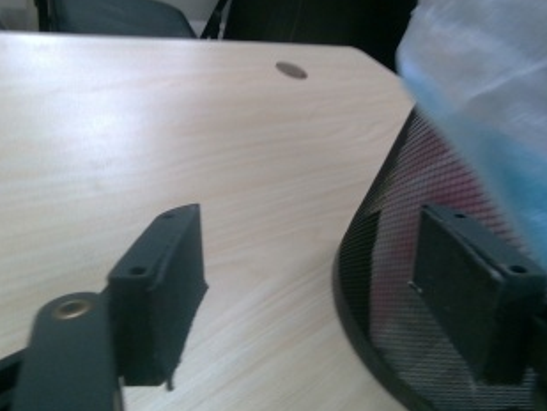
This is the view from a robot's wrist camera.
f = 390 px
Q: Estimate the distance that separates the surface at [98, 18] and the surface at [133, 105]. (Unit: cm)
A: Best guess: 83.1 centimeters.
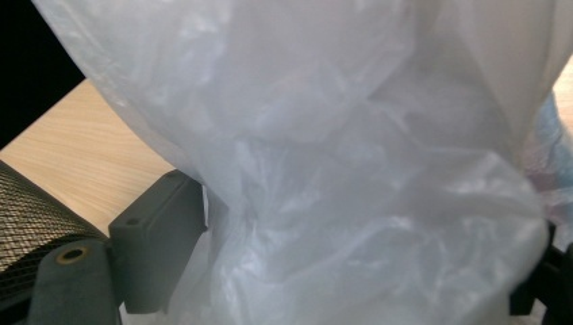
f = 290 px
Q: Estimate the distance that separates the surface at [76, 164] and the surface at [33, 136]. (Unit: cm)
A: Best guess: 18.2 centimeters.
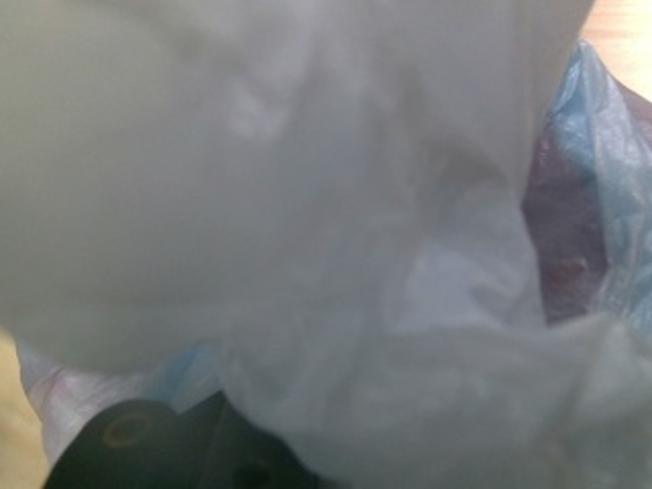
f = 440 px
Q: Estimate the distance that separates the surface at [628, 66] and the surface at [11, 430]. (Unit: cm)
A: Best guess: 29.5 centimeters.
